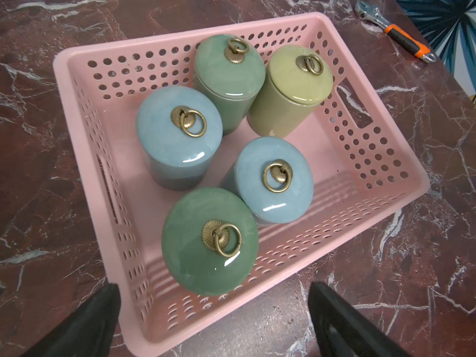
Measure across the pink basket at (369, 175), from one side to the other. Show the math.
True size ≈ 25.6 cm
Edge pixels: (214, 27), (281, 280)
Size in pixels = √((281 − 214)² + (280 − 27)²) = 262 px
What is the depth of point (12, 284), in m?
0.198
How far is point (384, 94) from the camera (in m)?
0.384
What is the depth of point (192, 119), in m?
0.177
